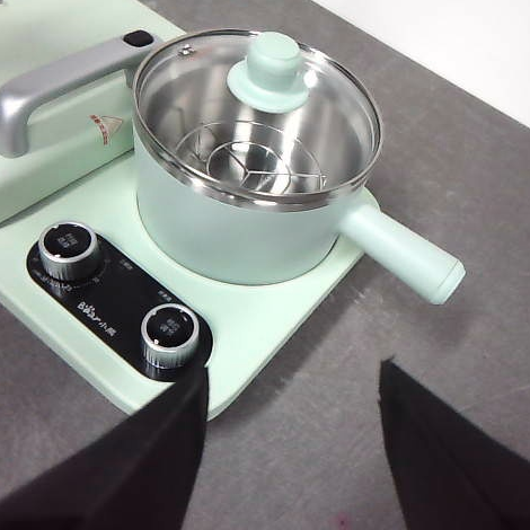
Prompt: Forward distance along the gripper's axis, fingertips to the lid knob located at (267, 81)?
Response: 20.3 cm

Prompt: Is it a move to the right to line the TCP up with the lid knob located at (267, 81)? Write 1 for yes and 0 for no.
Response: 0

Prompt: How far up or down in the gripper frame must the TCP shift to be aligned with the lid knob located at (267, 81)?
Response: 6.1 cm up

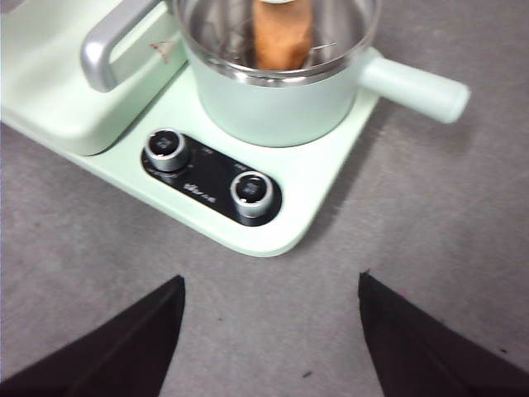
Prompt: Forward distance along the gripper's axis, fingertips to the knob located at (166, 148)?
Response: 20.2 cm

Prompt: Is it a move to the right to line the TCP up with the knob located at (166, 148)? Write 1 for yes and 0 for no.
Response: 0

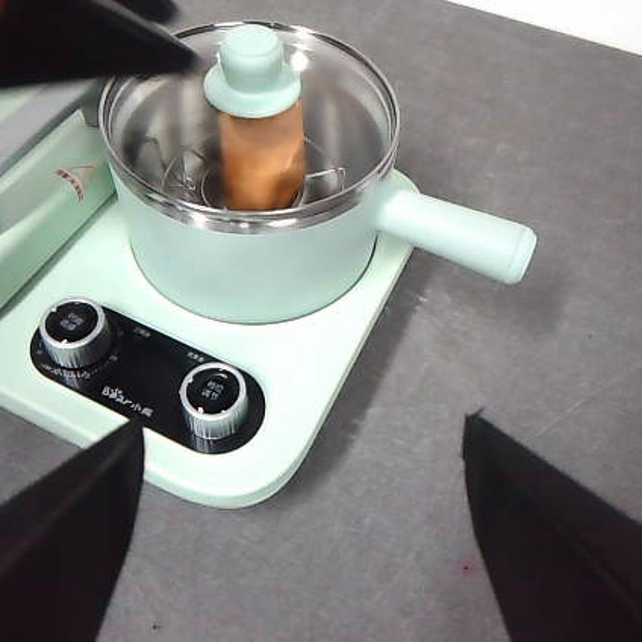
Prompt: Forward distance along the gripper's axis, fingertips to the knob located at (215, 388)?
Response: 19.1 cm

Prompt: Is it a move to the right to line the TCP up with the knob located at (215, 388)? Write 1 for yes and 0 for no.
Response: 0

